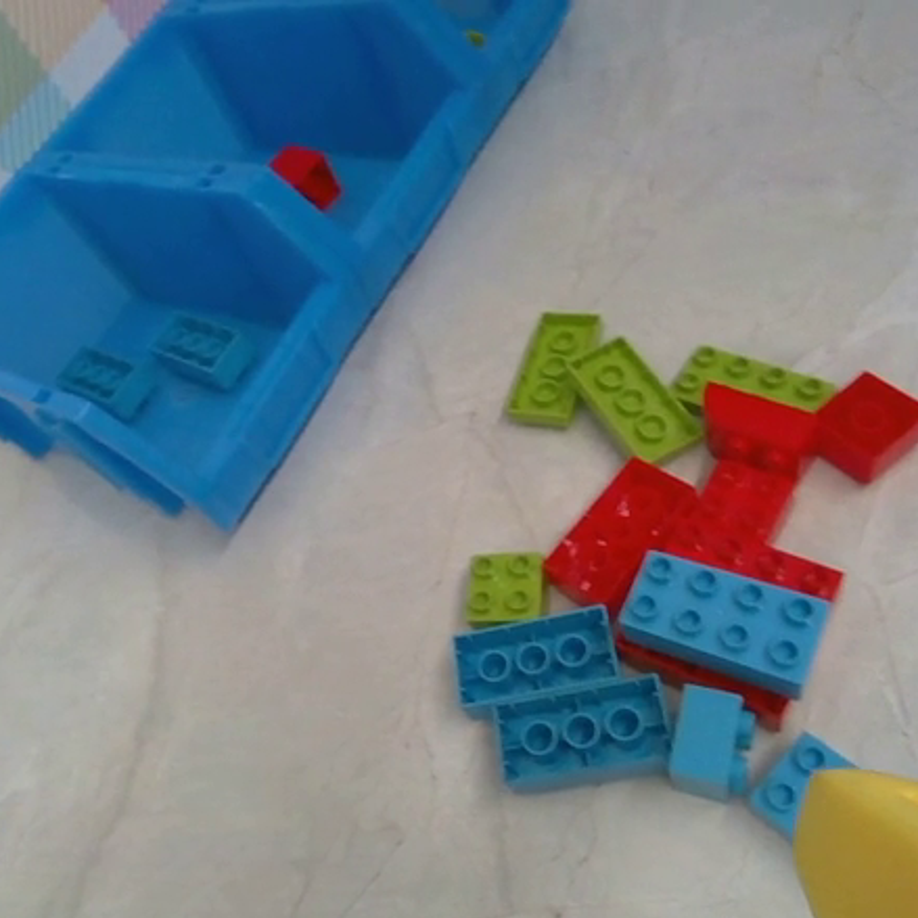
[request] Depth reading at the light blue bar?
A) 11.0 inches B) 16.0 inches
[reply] A
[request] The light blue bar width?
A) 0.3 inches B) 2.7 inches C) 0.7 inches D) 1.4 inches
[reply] D
